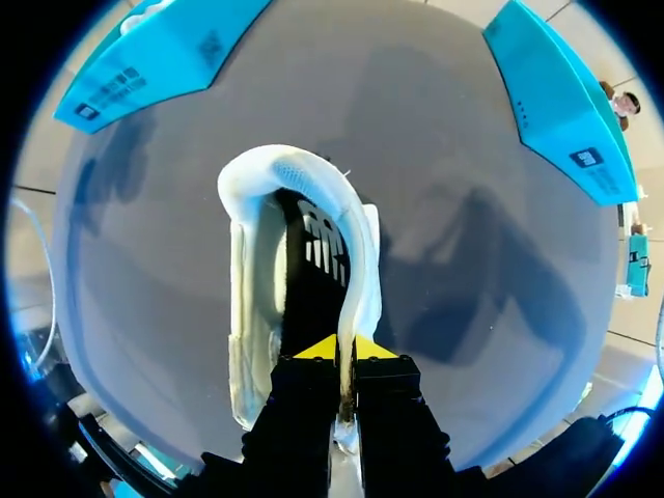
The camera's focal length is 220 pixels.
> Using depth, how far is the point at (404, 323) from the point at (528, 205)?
9 in.
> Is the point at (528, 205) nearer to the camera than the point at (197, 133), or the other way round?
The point at (197, 133).
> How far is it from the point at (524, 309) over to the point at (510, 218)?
5 in.
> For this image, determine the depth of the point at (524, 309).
8 in.
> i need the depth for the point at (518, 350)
8 in.
